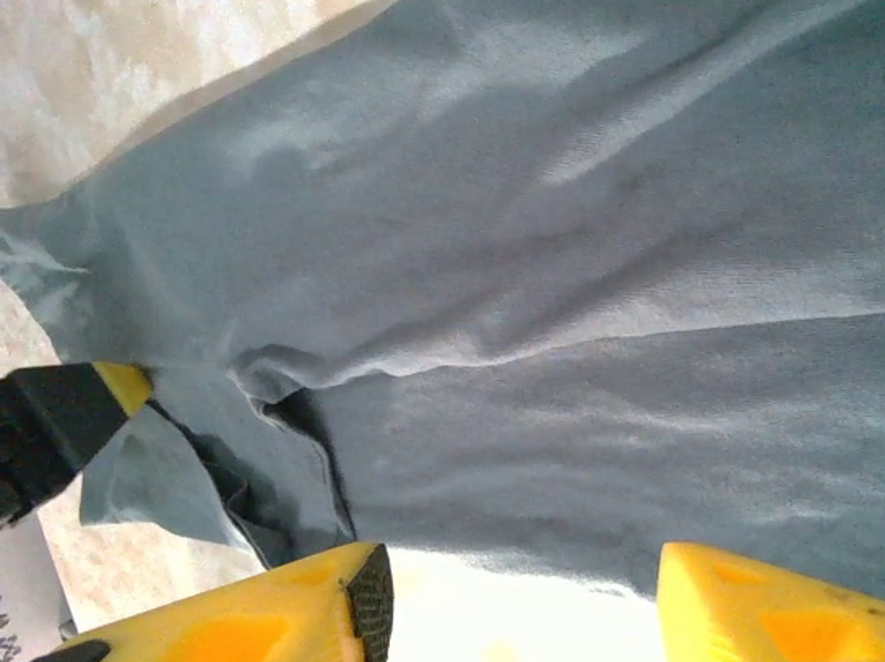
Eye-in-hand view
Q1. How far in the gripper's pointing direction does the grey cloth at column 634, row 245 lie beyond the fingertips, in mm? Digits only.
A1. 120

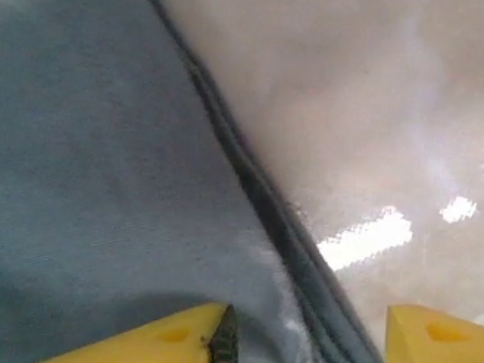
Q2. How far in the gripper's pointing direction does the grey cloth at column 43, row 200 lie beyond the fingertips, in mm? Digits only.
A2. 40

